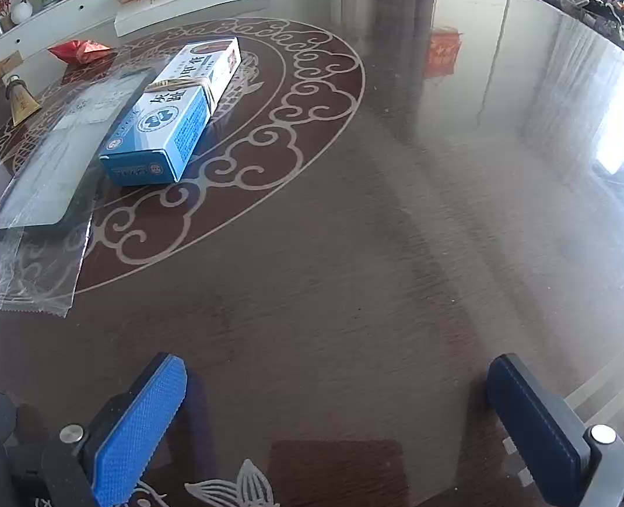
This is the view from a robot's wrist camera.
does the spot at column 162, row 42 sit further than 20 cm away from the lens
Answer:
yes
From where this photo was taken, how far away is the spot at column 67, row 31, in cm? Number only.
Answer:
186.1
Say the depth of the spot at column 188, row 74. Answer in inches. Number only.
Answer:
7.7
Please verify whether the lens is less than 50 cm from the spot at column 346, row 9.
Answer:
yes
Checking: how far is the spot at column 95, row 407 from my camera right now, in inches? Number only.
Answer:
4.2
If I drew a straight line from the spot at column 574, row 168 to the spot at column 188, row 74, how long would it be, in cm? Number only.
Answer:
24.1
